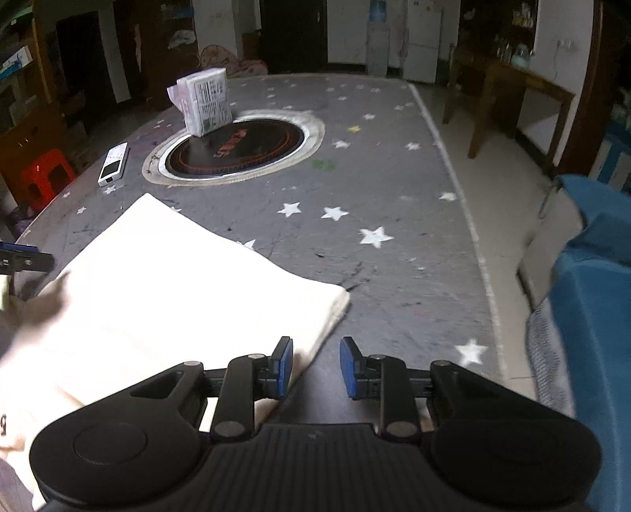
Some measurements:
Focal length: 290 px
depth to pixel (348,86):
70 centimeters
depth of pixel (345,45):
353 centimeters
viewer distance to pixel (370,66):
365 centimeters
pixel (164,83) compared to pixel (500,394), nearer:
pixel (500,394)
